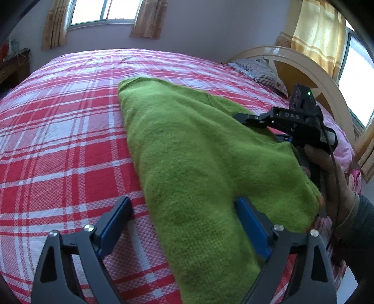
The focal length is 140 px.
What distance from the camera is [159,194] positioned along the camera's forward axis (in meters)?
0.088

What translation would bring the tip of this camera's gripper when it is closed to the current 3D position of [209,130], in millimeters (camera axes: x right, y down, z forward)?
(26, -62, 3)

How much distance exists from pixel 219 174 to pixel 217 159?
0.052 feet

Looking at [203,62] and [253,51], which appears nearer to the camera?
[203,62]

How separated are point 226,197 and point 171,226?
47 mm

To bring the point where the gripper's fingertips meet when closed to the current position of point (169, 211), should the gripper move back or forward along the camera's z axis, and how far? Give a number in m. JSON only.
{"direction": "back", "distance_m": 0.048}

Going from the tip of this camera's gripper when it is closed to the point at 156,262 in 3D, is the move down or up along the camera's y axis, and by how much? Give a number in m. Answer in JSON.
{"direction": "down", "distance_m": 0.042}

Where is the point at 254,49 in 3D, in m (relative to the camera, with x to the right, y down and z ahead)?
(0.820, -1.250, 1.128)

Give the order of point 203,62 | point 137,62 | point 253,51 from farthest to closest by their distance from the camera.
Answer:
point 253,51 → point 203,62 → point 137,62

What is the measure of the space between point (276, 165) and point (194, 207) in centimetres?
10.3

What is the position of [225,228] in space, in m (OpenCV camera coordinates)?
(0.027, 0.043, 0.079)

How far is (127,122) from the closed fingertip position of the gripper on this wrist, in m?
0.097

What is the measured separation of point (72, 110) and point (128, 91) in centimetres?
10.4

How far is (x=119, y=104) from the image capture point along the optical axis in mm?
211

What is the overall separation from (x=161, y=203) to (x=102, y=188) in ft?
0.209

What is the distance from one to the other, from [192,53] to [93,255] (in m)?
2.309

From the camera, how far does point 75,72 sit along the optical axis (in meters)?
0.300

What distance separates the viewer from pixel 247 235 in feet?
0.267

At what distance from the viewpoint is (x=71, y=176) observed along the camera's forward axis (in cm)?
10.8

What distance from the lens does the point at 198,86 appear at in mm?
373

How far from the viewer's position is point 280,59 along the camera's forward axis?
901 mm

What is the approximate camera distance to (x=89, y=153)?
13.2 centimetres

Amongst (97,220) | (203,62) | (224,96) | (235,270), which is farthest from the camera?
(203,62)

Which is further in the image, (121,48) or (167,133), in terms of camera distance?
(121,48)

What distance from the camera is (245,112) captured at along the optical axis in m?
0.230

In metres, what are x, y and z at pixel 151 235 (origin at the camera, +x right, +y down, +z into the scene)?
(-0.025, 0.060, 0.098)

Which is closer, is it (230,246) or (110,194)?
(230,246)
